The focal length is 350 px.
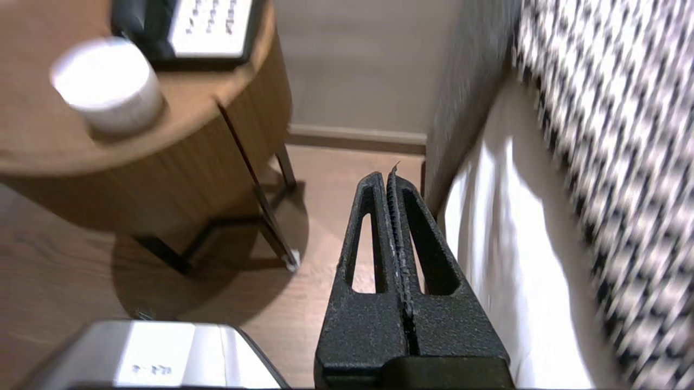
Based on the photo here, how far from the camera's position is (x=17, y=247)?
3.371ft

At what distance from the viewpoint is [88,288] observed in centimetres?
93.9

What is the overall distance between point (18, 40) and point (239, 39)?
293 millimetres

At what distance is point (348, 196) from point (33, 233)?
3.150ft

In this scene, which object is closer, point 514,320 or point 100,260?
point 514,320

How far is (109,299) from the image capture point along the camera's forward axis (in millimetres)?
919

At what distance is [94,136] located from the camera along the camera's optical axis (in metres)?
0.36

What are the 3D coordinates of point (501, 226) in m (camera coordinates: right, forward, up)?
(0.180, 0.410, -0.035)

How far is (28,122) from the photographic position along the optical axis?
0.38 meters

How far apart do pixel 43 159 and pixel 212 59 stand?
19.9cm

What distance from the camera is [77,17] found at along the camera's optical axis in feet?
1.50

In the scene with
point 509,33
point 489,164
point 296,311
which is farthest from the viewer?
point 296,311

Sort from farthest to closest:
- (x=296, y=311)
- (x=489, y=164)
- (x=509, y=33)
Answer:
(x=296, y=311)
(x=489, y=164)
(x=509, y=33)

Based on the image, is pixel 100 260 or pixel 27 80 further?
pixel 100 260

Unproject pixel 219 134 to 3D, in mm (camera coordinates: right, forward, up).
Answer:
(-144, 391, 69)

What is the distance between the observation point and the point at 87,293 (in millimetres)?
931

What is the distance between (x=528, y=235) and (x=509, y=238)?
0.03 m

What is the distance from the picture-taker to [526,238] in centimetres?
36.9

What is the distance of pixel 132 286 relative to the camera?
939 millimetres

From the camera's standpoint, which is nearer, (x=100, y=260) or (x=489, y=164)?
(x=489, y=164)

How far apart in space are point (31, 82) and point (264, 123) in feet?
0.89

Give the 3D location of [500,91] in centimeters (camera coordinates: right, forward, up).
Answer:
(18.2, 41.6, 12.6)

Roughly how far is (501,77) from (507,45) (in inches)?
1.47
